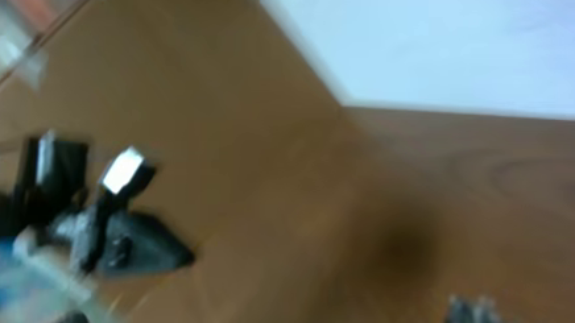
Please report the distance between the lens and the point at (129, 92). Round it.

about 100 centimeters

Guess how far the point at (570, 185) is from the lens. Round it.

about 49 centimeters

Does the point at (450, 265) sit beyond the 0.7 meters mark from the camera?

no

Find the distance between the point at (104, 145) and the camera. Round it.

about 100 centimeters

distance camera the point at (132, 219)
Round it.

about 43 centimeters

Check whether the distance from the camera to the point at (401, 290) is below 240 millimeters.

no

